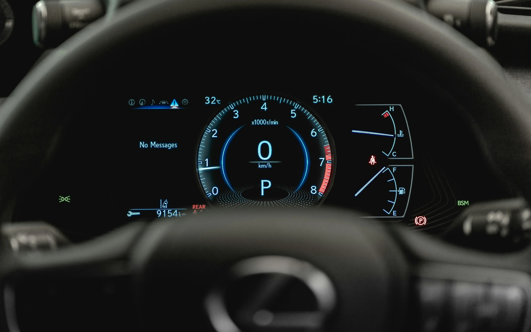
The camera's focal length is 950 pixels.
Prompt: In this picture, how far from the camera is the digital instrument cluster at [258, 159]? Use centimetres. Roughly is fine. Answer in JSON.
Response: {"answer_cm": 77}

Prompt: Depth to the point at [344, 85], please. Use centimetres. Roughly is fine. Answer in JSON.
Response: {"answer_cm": 76}

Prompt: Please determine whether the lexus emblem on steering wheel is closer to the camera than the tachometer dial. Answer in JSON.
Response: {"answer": true}

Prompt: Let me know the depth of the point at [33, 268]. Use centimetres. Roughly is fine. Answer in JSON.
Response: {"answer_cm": 46}

